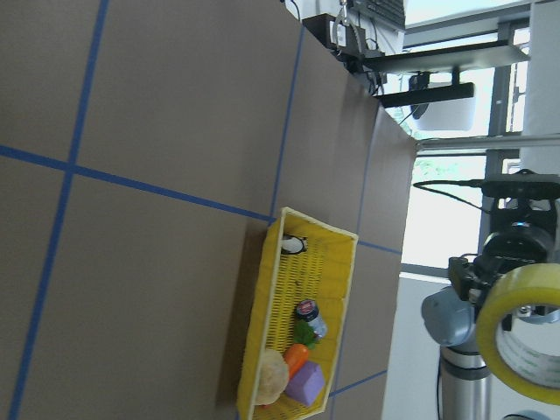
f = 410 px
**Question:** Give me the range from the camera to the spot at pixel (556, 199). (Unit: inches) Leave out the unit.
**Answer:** 17.6

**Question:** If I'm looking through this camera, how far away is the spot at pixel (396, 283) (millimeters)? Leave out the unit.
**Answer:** 1388

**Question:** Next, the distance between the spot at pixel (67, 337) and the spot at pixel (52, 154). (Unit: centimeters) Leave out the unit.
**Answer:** 21.1

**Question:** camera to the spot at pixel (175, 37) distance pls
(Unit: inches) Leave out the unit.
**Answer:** 22.4

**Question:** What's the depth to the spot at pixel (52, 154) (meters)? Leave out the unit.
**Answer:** 0.446

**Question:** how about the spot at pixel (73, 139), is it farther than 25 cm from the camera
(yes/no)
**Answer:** yes

